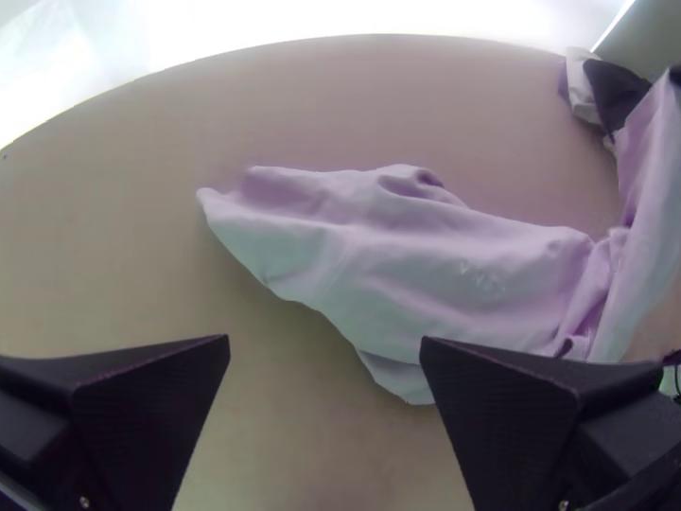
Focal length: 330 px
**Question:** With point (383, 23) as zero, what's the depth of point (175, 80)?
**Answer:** Roughly -0.180 metres.

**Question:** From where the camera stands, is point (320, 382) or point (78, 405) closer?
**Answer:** Point (78, 405).

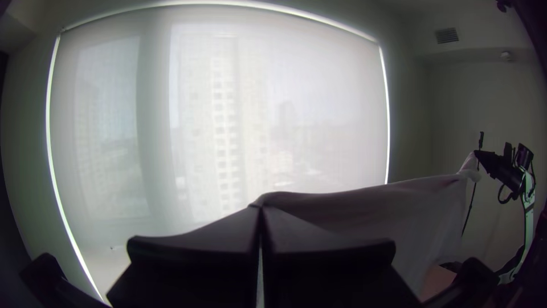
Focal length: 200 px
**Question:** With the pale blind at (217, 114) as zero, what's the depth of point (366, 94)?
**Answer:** Roughly 0.227 metres.

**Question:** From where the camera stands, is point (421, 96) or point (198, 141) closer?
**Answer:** Point (198, 141).

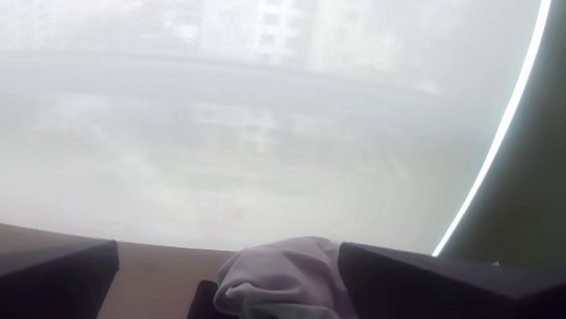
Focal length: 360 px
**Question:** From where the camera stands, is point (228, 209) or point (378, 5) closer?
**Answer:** Point (378, 5).

